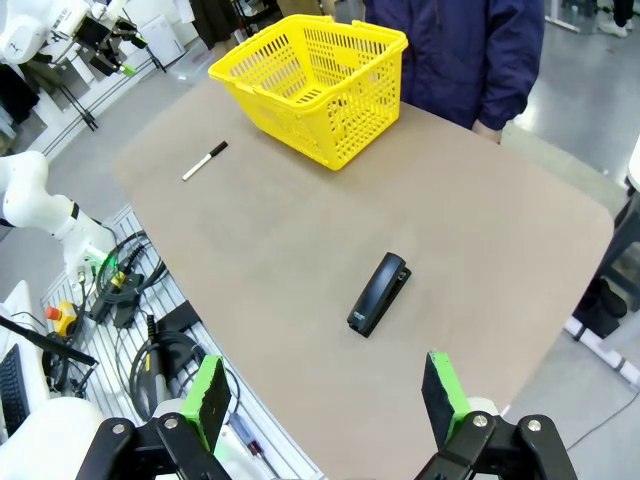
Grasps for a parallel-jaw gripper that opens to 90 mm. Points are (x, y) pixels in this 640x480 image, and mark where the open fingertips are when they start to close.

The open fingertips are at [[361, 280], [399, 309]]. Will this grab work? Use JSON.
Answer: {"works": true}

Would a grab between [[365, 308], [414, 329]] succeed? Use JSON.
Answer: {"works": false, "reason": "finger_hits_object"}

